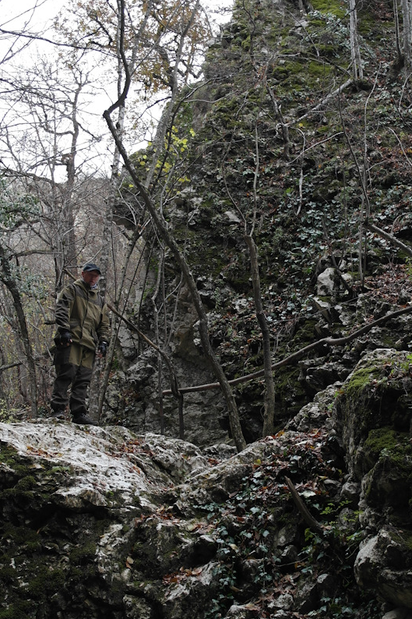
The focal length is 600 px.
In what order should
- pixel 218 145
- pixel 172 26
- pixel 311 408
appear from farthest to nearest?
pixel 218 145 → pixel 172 26 → pixel 311 408

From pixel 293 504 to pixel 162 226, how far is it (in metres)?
3.03

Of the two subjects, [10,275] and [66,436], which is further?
[10,275]

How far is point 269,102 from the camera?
1206 centimetres

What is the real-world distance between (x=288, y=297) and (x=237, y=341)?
0.98 meters

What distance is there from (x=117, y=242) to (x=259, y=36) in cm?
576

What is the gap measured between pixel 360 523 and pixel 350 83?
9.64 m

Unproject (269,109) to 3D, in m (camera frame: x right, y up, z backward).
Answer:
(1.28, 3.90, -11.91)

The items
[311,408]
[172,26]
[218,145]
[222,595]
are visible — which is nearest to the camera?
[222,595]

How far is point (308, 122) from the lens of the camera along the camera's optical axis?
1137 cm

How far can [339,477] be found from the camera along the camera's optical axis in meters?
4.70

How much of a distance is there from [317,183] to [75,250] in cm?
595

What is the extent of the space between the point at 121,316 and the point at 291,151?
5179 mm

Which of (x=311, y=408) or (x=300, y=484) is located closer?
(x=300, y=484)

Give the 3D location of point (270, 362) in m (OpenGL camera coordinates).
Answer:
(0.76, -0.62, -6.90)

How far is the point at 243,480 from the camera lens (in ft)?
17.4

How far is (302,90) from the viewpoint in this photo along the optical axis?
482 inches

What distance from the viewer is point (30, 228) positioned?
11.0 metres

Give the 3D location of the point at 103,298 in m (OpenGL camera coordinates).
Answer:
(-1.21, 0.11, -7.37)

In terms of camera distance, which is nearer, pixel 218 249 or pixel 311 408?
pixel 311 408

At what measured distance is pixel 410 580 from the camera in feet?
10.7

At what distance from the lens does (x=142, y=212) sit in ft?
34.5

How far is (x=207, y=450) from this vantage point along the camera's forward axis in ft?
23.8
